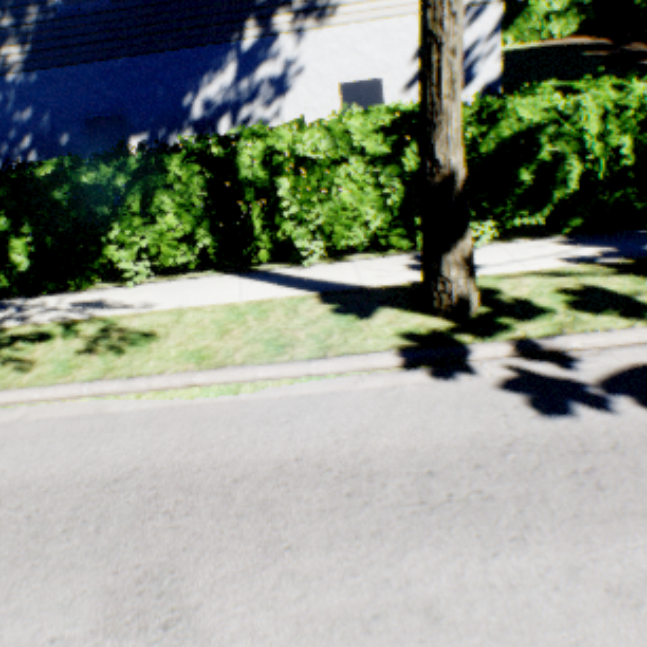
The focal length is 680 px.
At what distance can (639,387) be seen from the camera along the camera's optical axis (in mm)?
7528

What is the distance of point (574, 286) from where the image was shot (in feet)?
31.3

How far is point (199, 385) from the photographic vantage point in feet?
25.9

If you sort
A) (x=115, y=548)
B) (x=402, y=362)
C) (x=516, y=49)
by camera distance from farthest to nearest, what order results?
(x=516, y=49)
(x=402, y=362)
(x=115, y=548)

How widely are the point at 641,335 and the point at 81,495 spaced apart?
6.21 meters

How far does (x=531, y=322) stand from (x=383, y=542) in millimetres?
3997

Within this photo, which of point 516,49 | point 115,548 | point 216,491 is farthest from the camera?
point 516,49

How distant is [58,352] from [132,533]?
3.72 m

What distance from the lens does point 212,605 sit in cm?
509

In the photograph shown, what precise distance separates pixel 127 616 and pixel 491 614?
253 centimetres

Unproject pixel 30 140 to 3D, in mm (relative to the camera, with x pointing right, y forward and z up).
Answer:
(-5844, 12467, 3651)

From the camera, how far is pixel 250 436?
6.97m

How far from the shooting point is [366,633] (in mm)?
4906

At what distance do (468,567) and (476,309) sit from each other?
4197mm

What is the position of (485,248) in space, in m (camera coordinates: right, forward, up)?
(2.38, 11.01, 1.19)

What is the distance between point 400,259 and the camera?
1086 centimetres

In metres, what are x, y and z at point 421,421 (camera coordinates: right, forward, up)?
(0.90, 7.12, -0.94)

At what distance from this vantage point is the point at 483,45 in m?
13.0

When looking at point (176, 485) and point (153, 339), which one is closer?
point (176, 485)

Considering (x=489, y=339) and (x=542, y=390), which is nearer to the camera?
(x=542, y=390)

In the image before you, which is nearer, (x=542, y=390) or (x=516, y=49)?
(x=542, y=390)

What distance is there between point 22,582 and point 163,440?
2040 millimetres

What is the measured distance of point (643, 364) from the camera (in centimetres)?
793
